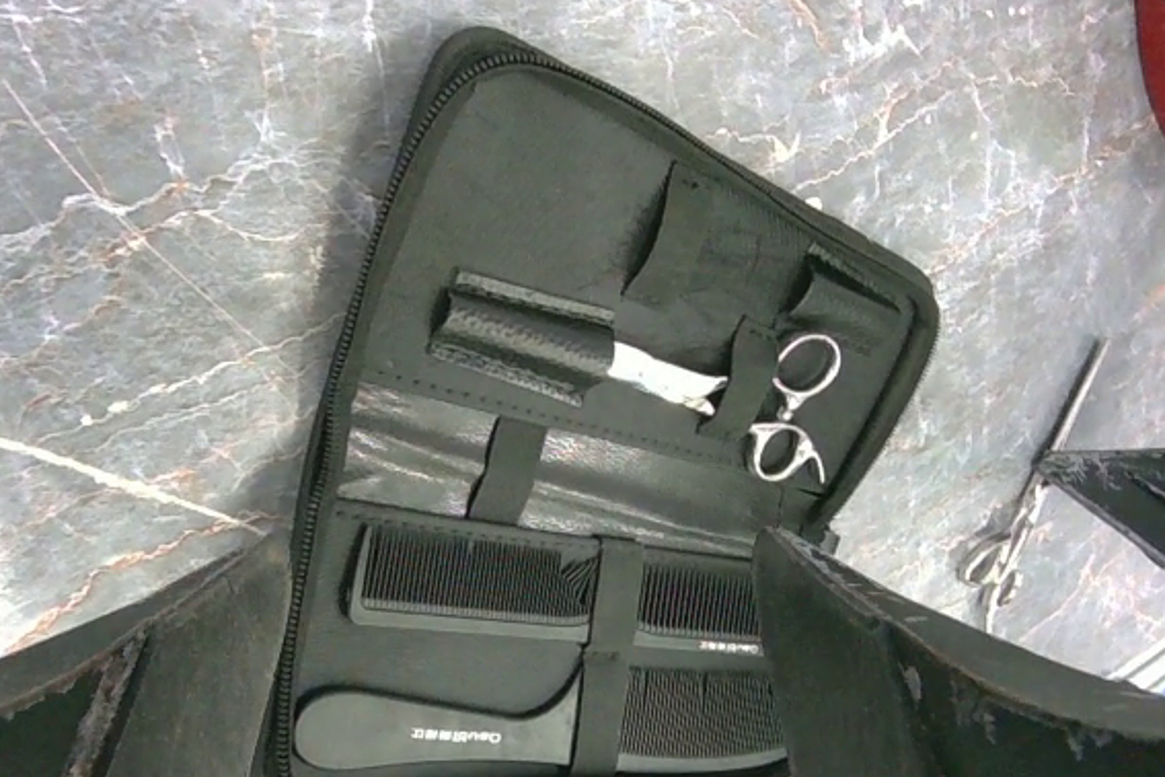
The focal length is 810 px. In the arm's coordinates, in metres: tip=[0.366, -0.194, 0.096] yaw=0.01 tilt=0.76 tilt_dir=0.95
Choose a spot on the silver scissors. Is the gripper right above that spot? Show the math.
Silver scissors: pixel (991, 568)
Spot straight below the gripper: (374, 446)
Error right in the image: about 0.335 m
Error up in the image: about -0.118 m
Image right, in the arm's axes = (cos(yaw), sin(yaw)) = (cos(0.01), sin(0.01)) = (1.000, 0.010)
Image up, in the arm's axes = (-sin(yaw), cos(yaw)) = (-0.010, 1.000)
Move = error right * image right + error up * image up = 0.335 * (1.000, 0.010) + (-0.118) * (-0.010, 1.000) = (0.336, -0.115) m
Target = tip + move = (0.366, -0.194) + (0.336, -0.115) = (0.702, -0.309) m
Length of the move = sqrt(0.336^2 + (-0.115)^2) = 0.355 m
Lined up (within 0.02 m)? 0.355 >= 0.02, so no
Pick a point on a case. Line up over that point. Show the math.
Case: pixel (524, 630)
Spot straight below the gripper: (374, 446)
Error right in the image: about 0.039 m
Error up in the image: about -0.060 m
Image right, in the arm's axes = (cos(yaw), sin(yaw)) = (cos(0.01), sin(0.01)) = (1.000, 0.010)
Image up, in the arm's axes = (-sin(yaw), cos(yaw)) = (-0.010, 1.000)
Move = error right * image right + error up * image up = 0.039 * (1.000, 0.010) + (-0.060) * (-0.010, 1.000) = (0.040, -0.060) m
Target = tip + move = (0.366, -0.194) + (0.040, -0.060) = (0.406, -0.254) m
Length of the move = sqrt(0.040^2 + (-0.060)^2) = 0.072 m
Lined up to begin with (within 0.02 m)? 0.072 >= 0.02, so no
